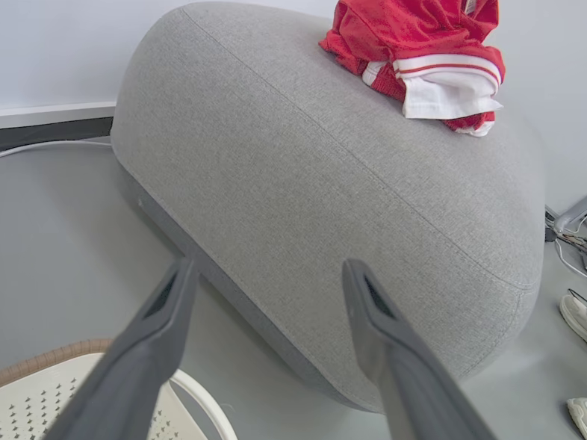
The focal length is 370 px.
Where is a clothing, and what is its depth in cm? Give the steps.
Location: (414, 37)
Edges: (342, 66), (504, 66)
Size in the image = 504 - 342 = 162 px
True size: about 17.6 cm
Depth = focal length * true size / size in the image = 370 * 17.6 / 162 = 40.2 cm
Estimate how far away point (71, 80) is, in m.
0.58
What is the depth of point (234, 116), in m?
0.39
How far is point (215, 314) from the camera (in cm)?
56.0
